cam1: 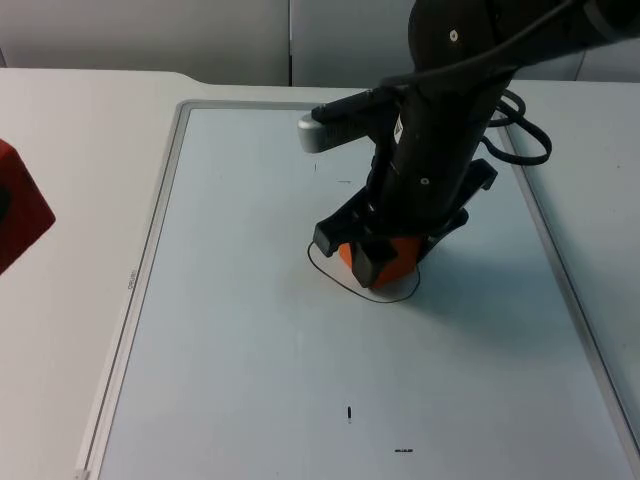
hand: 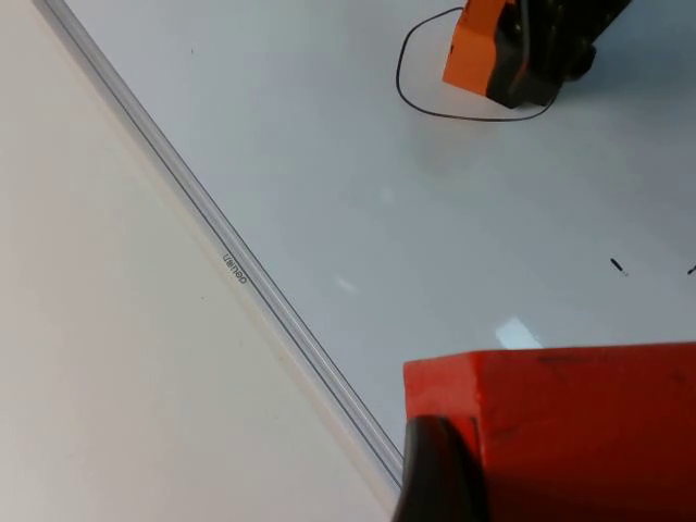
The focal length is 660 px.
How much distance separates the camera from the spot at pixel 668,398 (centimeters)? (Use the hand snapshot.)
10.9
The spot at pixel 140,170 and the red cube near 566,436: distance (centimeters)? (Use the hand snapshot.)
37.3
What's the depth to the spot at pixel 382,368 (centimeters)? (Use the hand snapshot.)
37.7
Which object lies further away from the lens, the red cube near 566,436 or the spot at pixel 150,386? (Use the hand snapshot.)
spot at pixel 150,386
